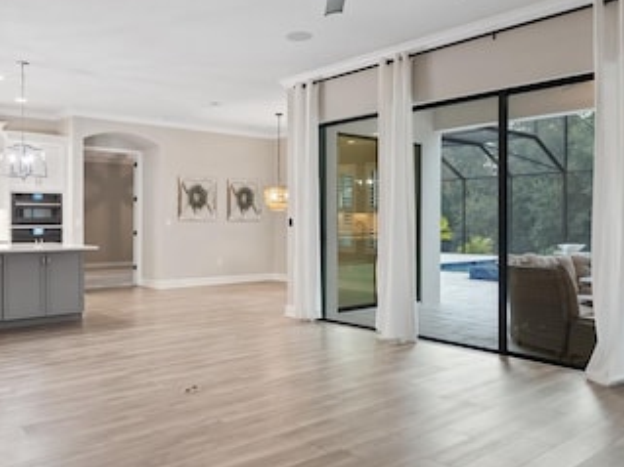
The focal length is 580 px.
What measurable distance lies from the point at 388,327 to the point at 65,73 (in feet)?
16.3

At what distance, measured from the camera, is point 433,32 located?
18.7ft

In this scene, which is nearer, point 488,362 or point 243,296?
point 488,362

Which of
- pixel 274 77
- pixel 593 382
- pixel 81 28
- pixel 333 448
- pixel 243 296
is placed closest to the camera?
pixel 333 448

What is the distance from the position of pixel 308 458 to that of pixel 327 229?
4.53 meters

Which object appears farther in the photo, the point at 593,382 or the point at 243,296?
the point at 243,296

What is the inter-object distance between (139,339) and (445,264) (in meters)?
3.59

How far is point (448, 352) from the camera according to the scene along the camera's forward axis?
5555mm

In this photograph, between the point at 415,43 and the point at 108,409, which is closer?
the point at 108,409

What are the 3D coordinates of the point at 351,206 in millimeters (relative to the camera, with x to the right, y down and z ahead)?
(480, -352, 7401)

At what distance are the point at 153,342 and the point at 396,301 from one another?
2521mm

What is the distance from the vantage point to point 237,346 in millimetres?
5649

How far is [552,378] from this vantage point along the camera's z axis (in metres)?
4.70

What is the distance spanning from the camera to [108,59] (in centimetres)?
645

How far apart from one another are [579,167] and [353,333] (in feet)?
9.37

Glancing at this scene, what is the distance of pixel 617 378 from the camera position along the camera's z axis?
4480 mm

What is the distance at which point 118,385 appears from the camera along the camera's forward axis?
4.26m

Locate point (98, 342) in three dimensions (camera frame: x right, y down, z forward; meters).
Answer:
(-2.15, 1.10, 5.73)

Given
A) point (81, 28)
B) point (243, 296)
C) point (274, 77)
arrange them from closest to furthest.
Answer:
point (81, 28), point (274, 77), point (243, 296)

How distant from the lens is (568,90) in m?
5.11

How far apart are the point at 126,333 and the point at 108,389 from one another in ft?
7.12

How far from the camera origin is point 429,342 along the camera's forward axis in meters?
6.01

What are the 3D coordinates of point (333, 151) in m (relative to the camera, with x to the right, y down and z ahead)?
(0.26, -1.06, 7.42)
